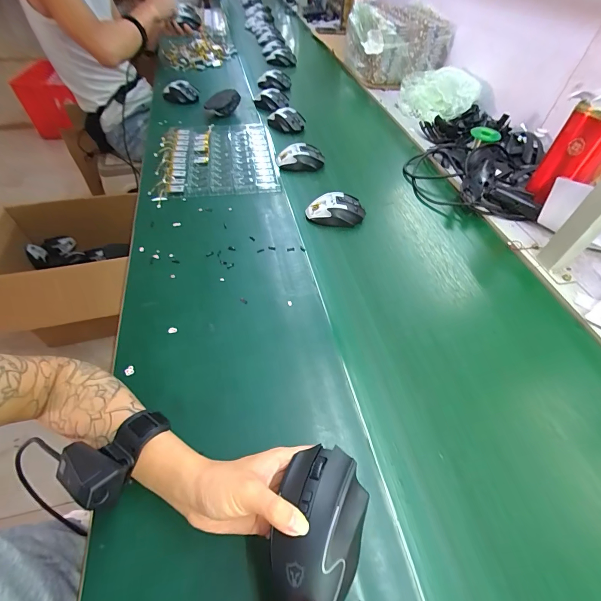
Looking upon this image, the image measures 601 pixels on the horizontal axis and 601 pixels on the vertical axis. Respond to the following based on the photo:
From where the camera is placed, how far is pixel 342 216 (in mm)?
623

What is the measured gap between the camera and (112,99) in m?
1.071

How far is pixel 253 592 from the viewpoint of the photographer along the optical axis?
0.304 metres

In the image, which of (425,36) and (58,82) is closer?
(425,36)

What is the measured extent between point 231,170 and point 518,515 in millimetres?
747

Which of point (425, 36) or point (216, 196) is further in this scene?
point (425, 36)

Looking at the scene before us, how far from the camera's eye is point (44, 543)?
0.366m

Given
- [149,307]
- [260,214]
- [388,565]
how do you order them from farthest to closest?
1. [260,214]
2. [149,307]
3. [388,565]

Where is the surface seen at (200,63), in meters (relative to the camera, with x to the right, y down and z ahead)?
(-0.353, -0.833, 1.129)

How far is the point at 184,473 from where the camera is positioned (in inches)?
10.82

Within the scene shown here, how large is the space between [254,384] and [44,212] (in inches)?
50.02

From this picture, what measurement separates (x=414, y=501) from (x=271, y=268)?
37.9 cm

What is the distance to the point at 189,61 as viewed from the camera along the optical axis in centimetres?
113.4

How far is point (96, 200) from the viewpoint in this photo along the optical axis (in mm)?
1216

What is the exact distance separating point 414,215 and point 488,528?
0.544 metres

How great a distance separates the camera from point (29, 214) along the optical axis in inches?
46.80

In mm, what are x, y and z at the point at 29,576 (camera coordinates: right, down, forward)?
(-220, 224, 260)

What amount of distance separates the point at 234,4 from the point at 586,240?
258.0 cm

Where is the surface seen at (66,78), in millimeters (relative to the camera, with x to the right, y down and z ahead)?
(-778, -738, 1068)

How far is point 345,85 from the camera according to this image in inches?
47.12

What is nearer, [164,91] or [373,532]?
[373,532]

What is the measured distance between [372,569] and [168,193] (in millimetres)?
679

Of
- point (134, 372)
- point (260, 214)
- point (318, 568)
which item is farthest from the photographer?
point (260, 214)
